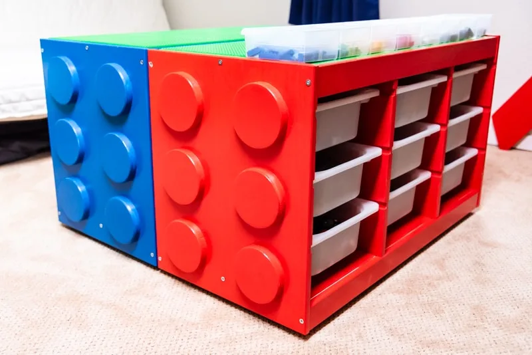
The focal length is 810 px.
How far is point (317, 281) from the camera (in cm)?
222.2
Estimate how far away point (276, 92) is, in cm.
196.0
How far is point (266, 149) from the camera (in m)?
2.035
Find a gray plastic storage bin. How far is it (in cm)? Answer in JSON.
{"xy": [340, 233], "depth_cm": 221.8}
